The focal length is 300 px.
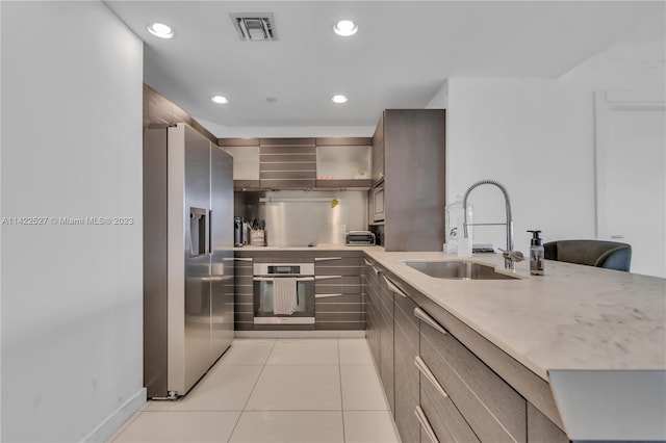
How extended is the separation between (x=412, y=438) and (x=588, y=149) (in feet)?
9.22

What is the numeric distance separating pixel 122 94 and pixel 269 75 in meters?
1.10

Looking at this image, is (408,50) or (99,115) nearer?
(99,115)

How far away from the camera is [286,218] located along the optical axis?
390 centimetres

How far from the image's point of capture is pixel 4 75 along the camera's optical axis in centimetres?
120

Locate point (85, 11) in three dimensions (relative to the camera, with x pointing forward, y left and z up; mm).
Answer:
(1587, 1291, 1096)

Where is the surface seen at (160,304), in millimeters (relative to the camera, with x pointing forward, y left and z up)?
(2018, 1144, -550)

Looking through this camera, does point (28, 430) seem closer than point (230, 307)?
Yes

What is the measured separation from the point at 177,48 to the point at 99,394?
220 cm

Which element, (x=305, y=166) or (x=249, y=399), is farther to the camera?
(x=305, y=166)

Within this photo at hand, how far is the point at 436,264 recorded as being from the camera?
6.64 feet

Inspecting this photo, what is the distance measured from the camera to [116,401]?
5.74 feet

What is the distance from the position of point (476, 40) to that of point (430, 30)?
36 centimetres

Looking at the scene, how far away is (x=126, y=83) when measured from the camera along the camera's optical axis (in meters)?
1.89

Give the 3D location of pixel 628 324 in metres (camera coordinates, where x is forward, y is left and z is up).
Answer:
(0.64, -0.62, -0.22)

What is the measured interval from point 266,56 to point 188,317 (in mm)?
1957

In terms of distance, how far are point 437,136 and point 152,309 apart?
2.61 m

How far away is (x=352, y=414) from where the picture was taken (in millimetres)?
1866

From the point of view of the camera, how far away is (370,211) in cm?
373

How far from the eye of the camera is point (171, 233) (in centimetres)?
202

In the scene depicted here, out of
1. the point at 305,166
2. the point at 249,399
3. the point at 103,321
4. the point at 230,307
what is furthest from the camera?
the point at 305,166

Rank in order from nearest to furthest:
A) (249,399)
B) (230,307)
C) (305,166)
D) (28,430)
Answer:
(28,430) < (249,399) < (230,307) < (305,166)

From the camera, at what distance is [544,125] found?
2.64 m
